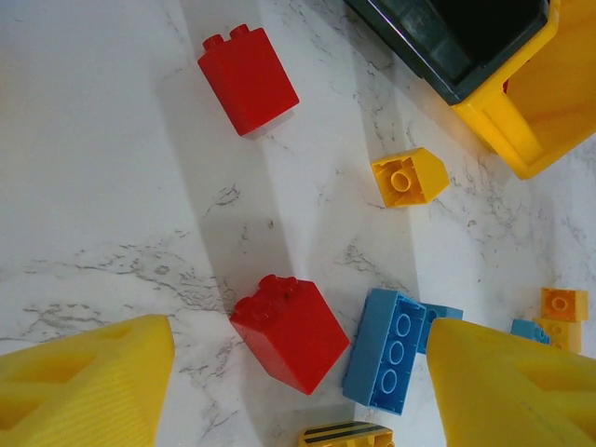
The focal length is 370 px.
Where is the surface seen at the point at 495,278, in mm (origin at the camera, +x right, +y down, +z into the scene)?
(181, 52, 329)

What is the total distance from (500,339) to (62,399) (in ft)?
0.274

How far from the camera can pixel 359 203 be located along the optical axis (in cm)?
22.5

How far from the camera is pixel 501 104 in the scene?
9.95 inches

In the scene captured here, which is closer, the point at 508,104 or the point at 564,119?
the point at 508,104

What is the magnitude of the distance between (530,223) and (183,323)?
0.375 metres

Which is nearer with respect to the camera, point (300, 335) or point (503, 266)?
point (300, 335)

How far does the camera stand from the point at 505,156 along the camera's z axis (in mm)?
291

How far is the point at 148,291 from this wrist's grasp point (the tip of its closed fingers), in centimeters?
8.0

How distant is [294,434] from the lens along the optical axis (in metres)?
0.188

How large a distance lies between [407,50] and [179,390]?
0.216 meters

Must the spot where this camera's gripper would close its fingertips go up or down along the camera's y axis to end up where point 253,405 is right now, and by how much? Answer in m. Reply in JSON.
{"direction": "down", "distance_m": 0.059}

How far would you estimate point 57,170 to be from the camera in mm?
130

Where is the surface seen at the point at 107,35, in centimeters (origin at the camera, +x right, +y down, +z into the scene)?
(-7.4, -7.3, 14.2)

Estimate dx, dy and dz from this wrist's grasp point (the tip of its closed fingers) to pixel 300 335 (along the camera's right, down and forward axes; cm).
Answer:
(0.1, 1.8, 5.9)

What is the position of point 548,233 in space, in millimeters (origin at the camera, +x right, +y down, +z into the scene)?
(287, 13, 412)

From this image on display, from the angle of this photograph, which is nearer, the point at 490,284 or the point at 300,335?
the point at 300,335

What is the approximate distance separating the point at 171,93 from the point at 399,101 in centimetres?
16.1

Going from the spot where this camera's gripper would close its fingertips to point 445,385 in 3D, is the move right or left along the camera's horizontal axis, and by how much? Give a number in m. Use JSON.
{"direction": "right", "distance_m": 0.034}

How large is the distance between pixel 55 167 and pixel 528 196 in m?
0.417

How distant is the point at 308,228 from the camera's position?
20.0cm

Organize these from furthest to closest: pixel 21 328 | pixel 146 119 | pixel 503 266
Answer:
1. pixel 503 266
2. pixel 146 119
3. pixel 21 328

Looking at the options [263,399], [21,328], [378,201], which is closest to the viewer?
[21,328]

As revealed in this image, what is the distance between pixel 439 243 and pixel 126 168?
223mm

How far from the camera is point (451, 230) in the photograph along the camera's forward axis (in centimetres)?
28.7

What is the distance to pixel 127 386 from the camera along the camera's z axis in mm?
73

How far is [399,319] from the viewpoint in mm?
208
